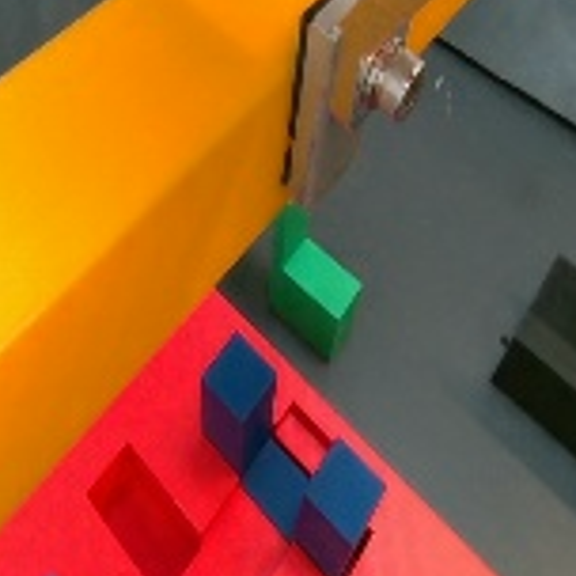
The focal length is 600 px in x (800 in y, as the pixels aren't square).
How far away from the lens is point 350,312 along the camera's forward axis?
0.445 meters

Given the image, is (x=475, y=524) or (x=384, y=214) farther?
(x=384, y=214)

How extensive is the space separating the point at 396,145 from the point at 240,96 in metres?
0.457

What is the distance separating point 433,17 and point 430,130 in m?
0.401

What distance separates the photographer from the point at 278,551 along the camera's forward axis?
35.3 centimetres

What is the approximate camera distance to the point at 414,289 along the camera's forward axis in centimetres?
49.5

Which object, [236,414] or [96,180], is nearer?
[96,180]

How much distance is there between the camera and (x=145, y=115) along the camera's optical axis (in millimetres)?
118

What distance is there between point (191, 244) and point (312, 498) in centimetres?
19.5

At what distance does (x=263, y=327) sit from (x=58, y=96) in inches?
13.94

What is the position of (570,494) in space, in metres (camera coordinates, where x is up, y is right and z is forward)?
(-0.103, 0.188, 0.434)

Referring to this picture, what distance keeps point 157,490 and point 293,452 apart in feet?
0.282

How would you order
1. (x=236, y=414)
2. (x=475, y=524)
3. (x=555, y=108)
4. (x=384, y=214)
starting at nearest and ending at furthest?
(x=236, y=414) < (x=475, y=524) < (x=384, y=214) < (x=555, y=108)

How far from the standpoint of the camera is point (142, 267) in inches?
4.57

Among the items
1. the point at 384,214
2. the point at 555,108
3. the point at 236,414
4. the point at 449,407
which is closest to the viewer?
the point at 236,414

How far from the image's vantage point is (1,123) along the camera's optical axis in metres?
0.112

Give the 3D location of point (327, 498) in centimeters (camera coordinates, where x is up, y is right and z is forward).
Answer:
(-7.7, 1.9, 30.2)

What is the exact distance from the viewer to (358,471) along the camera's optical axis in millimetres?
309

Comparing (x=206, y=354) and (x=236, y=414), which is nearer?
(x=236, y=414)

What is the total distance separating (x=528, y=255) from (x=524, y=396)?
0.363 ft

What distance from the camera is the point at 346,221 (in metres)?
0.518

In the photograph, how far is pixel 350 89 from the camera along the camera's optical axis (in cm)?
12.4

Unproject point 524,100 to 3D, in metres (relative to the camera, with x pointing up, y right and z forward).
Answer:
(0.139, 0.230, 0.603)
